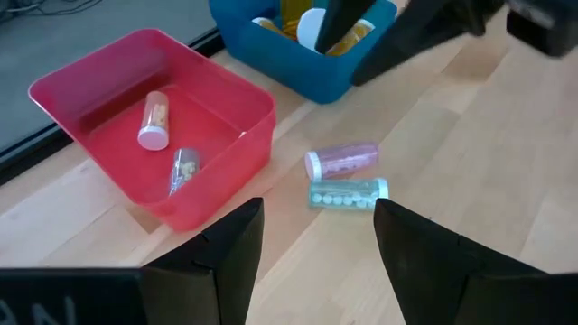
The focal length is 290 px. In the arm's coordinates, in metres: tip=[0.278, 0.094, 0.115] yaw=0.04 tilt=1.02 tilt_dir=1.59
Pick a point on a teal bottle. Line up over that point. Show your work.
Teal bottle: pixel (348, 193)
Going straight down, the gripper lands at: (300, 302)
Offset right in the picture ≈ 0.039 m
Offset up in the picture ≈ 0.079 m
Picture right, in the arm's axes = (cos(yaw), sin(yaw)) = (cos(0.04), sin(0.04)) = (0.999, 0.040)
Picture up, in the arm's axes = (-sin(yaw), cos(yaw)) = (-0.040, 0.999)
Move = offset right × picture right + offset up × picture up = 0.039 × (0.999, 0.040) + 0.079 × (-0.040, 0.999) = (0.036, 0.080) m
Goal = tip + move = (0.278, 0.094) + (0.036, 0.080) = (0.314, 0.174) m
Length of the move = √(0.036² + 0.080²) = 0.088 m
Lined up already (within 0.02 m)? 0.088 ≥ 0.02, so no
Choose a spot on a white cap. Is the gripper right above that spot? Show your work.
White cap: pixel (153, 139)
Going straight down, the gripper lands at: (300, 302)
Offset right in the picture ≈ -0.139 m
Offset up in the picture ≈ 0.138 m
Picture right, in the arm's axes = (cos(yaw), sin(yaw)) = (cos(0.04), sin(0.04)) = (0.999, 0.040)
Picture up, in the arm's axes = (-sin(yaw), cos(yaw)) = (-0.040, 0.999)
Move = offset right × picture right + offset up × picture up = -0.139 × (0.999, 0.040) + 0.138 × (-0.040, 0.999) = (-0.144, 0.132) m
Goal = tip + move = (0.278, 0.094) + (-0.144, 0.132) = (0.134, 0.226) m
Length of the move = √((-0.144)² + 0.132²) = 0.195 m
Lined up (within 0.02 m)? 0.195 ≥ 0.02, so no
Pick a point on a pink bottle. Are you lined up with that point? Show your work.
Pink bottle: pixel (342, 161)
Going straight down, the gripper lands at: (300, 302)
Offset right in the picture ≈ 0.037 m
Offset up in the picture ≈ 0.109 m
Picture right, in the arm's axes = (cos(yaw), sin(yaw)) = (cos(0.04), sin(0.04)) = (0.999, 0.040)
Picture up, in the arm's axes = (-sin(yaw), cos(yaw)) = (-0.040, 0.999)
Move = offset right × picture right + offset up × picture up = 0.037 × (0.999, 0.040) + 0.109 × (-0.040, 0.999) = (0.033, 0.110) m
Goal = tip + move = (0.278, 0.094) + (0.033, 0.110) = (0.311, 0.204) m
Length of the move = √(0.033² + 0.110²) = 0.115 m
Lined up (within 0.02 m)? 0.115 ≥ 0.02, so no
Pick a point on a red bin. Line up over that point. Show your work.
Red bin: pixel (237, 94)
Going straight down, the gripper lands at: (300, 302)
Offset right in the picture ≈ -0.059 m
Offset up in the picture ≈ 0.163 m
Picture right, in the arm's axes = (cos(yaw), sin(yaw)) = (cos(0.04), sin(0.04)) = (0.999, 0.040)
Picture up, in the arm's axes = (-sin(yaw), cos(yaw)) = (-0.040, 0.999)
Move = offset right × picture right + offset up × picture up = -0.059 × (0.999, 0.040) + 0.163 × (-0.040, 0.999) = (-0.065, 0.160) m
Goal = tip + move = (0.278, 0.094) + (-0.065, 0.160) = (0.213, 0.254) m
Length of the move = √((-0.065)² + 0.160²) = 0.173 m
Lined up already (within 0.02 m)? 0.173 ≥ 0.02, so no
